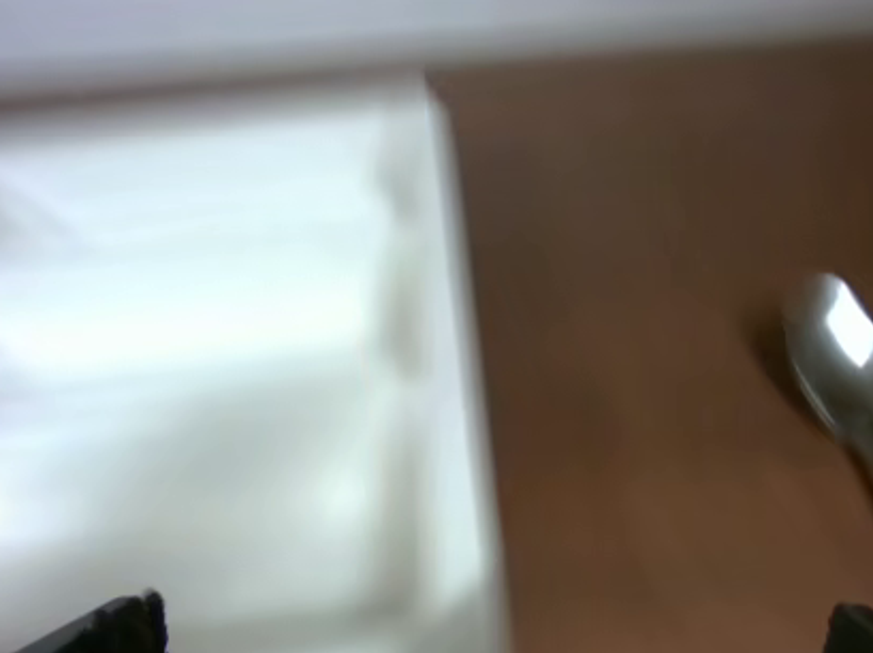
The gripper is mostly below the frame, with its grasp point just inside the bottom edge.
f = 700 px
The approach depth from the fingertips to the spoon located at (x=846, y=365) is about 7.3 inches.
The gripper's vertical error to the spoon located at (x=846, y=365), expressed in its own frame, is 1.5 inches down.
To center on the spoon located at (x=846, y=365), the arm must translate right.
